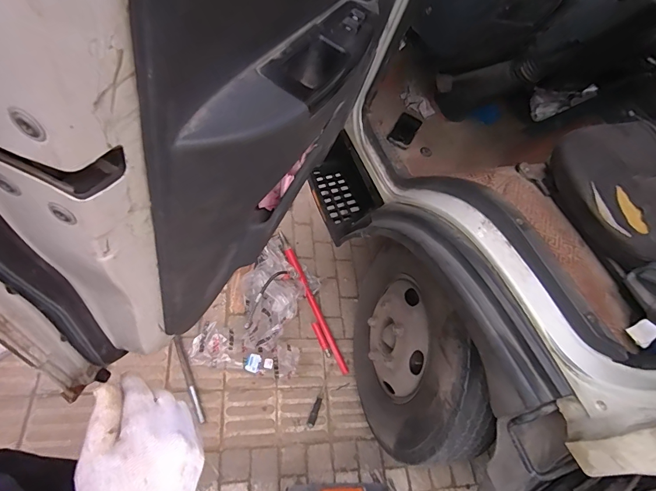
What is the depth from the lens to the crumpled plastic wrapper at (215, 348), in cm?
146.6
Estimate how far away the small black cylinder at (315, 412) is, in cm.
146.7
